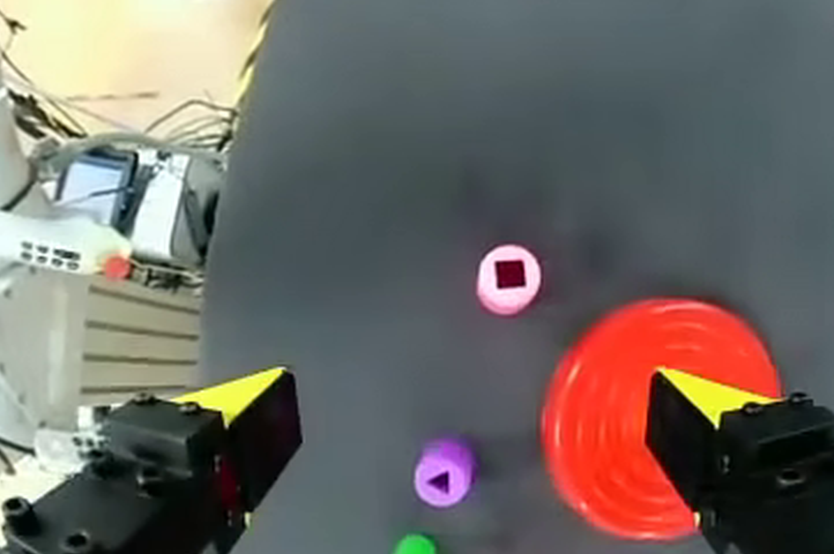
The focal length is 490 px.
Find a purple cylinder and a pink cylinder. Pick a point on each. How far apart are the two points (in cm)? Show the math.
Purple cylinder: at (449, 465), depth ≈ 24.4 cm
Pink cylinder: at (509, 273), depth ≈ 28.5 cm
Difference across the image ≈ 11.0 cm
Depth difference = 28.5 - 24.4 = 4.1 cm
Total distance = √(difference across the image² + depth difference²) = √(11.0² + 4.1²) = 11.7 cm
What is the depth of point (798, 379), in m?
0.302
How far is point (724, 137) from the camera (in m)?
0.358
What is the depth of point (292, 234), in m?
0.337
